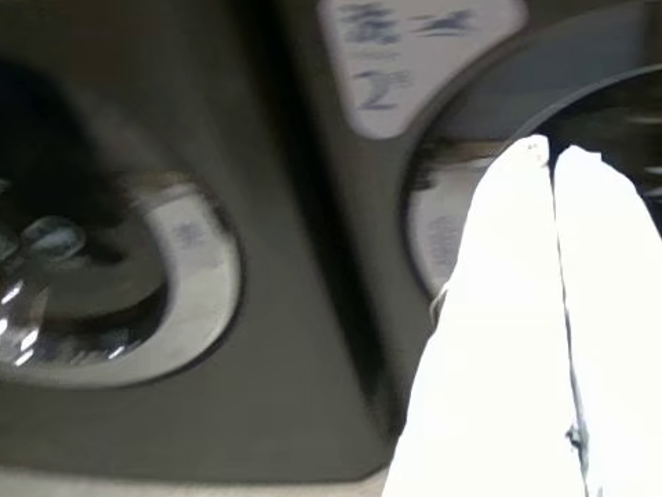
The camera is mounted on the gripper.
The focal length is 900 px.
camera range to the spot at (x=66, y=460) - 139.8 centimeters
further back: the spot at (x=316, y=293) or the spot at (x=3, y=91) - The spot at (x=316, y=293)
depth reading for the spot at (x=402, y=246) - 89.1 centimeters
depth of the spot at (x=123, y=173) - 90.0 centimeters
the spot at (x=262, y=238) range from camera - 95.0 centimeters
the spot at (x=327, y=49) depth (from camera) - 72.3 centimeters
